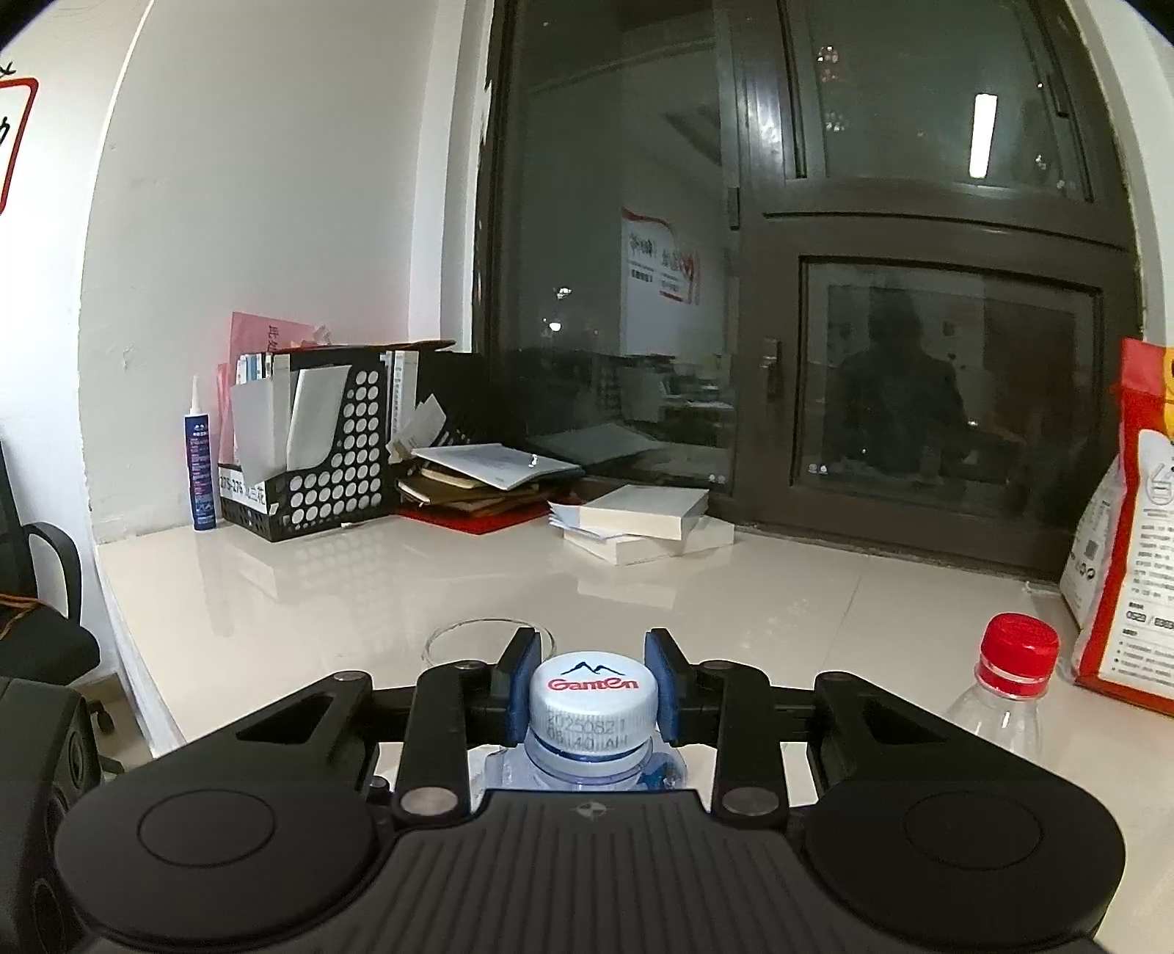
- Sweeping across the image from its right edge, which of the red cap at (1021, 647) or the white cap at (593, 704) would the gripper draw level with first?
- The red cap.
- Splitting the image with a vertical line between the red cap at (1021, 647) and the white cap at (593, 704), is the red cap at (1021, 647) in the right or left part?
- Right.
